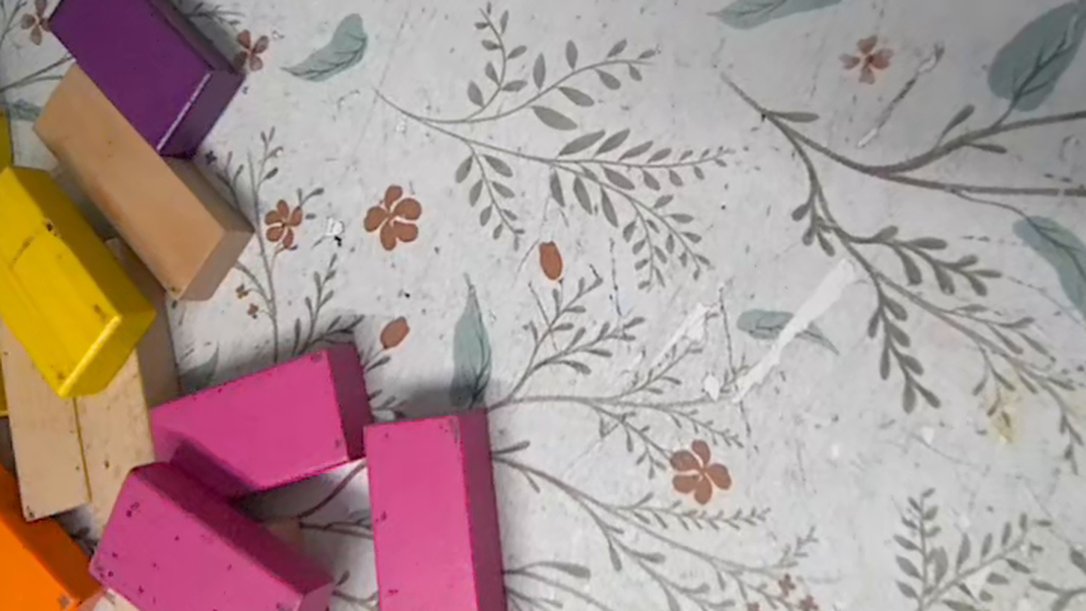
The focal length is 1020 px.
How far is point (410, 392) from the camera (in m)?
0.276
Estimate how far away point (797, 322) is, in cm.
24.5
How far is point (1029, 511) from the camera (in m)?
0.225
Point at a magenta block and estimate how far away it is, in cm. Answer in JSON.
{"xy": [192, 563], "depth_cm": 25.9}
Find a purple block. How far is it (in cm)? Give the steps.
Position in the image: (142, 52)
Edge pixels: (104, 93), (182, 15)
Apparent size = √((182 − 104)² + (93 − 15)²) = 110 px
True size ≈ 3.3 cm
Distance from the camera = focal length × true size ÷ apparent size = 1020 × 3.3 ÷ 110 = 30.6 cm
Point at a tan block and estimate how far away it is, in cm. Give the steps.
Position in the image: (162, 203)
Edge pixels: (61, 81), (225, 277)
Apparent size = √((225 − 61)² + (277 − 81)²) = 256 px
True size ≈ 7.9 cm
Distance from the camera = focal length × true size ÷ apparent size = 1020 × 7.9 ÷ 256 = 31.5 cm
